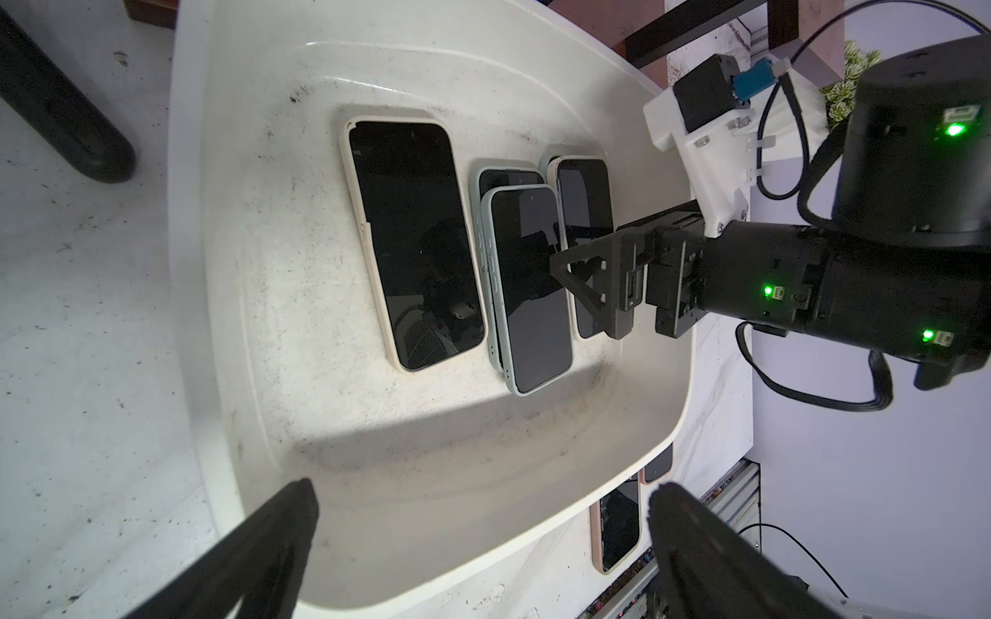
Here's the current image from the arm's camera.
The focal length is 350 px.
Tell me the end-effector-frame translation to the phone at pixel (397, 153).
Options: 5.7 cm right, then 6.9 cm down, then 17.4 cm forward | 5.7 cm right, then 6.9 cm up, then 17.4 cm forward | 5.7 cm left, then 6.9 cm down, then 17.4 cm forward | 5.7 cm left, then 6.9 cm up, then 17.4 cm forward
5.7 cm left, then 6.9 cm up, then 17.4 cm forward
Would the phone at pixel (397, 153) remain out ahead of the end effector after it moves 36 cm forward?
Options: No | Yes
No
